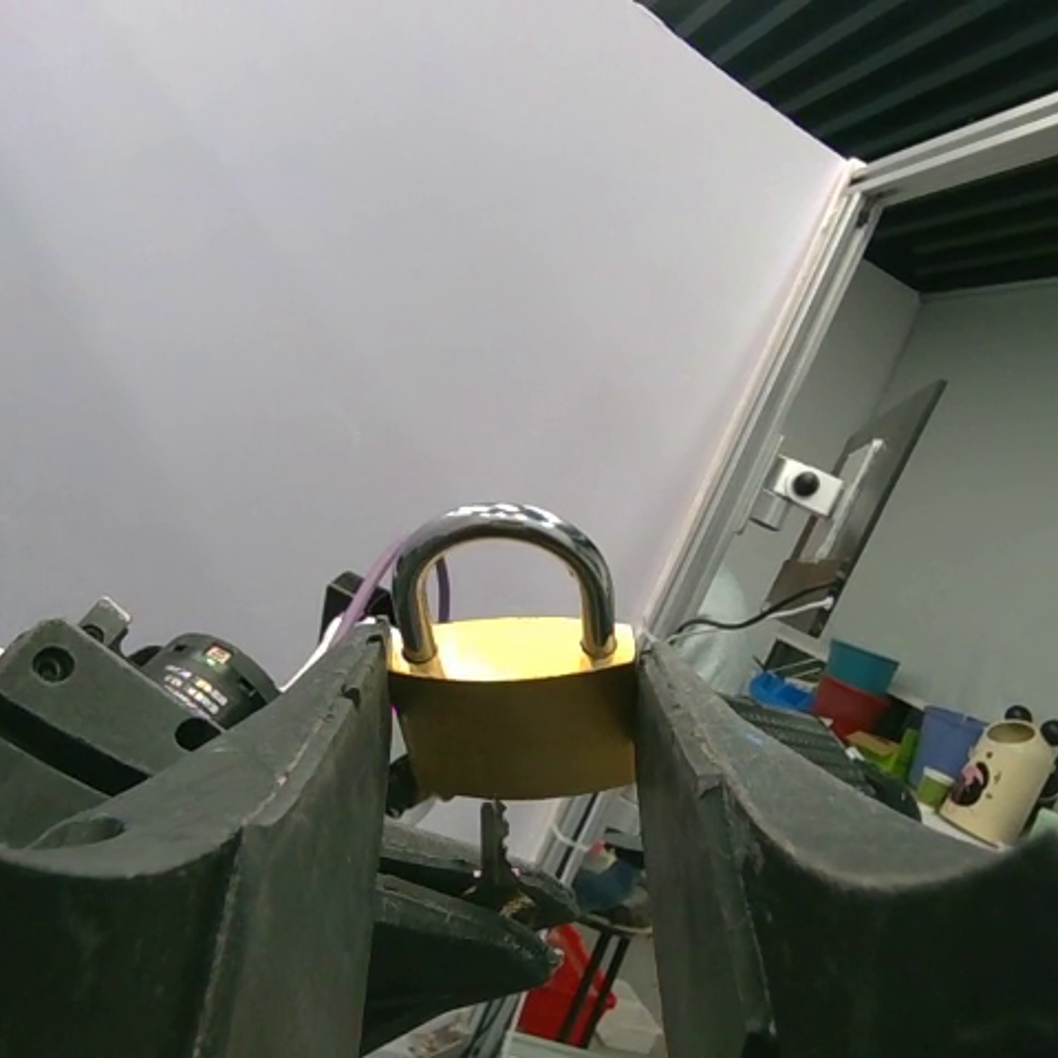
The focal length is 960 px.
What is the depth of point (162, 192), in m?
0.722
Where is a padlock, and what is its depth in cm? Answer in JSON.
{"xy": [510, 715], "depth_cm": 13.0}
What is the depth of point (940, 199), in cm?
345.0
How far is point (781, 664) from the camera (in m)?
3.761
